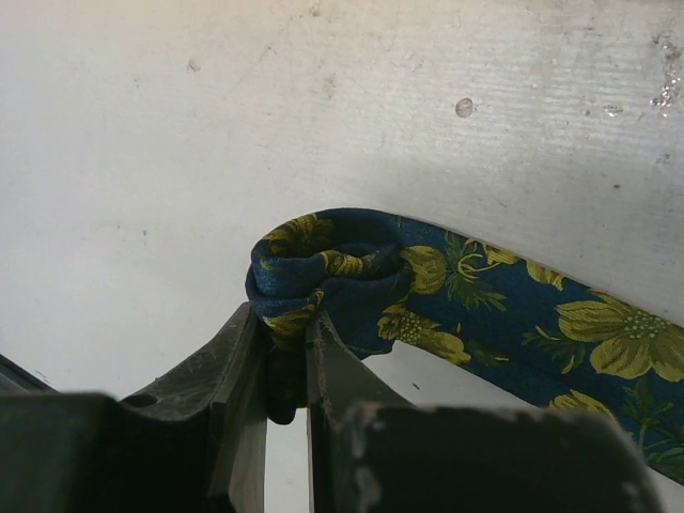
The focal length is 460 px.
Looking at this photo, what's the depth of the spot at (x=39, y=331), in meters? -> 0.333 meters
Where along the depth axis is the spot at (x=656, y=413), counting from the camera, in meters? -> 0.158 meters
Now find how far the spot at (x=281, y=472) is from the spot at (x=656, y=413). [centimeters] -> 17.6 centimeters
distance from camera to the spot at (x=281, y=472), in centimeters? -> 24.9 centimeters
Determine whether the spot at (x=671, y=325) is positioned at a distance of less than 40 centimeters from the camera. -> Yes
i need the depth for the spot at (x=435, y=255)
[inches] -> 7.1 inches
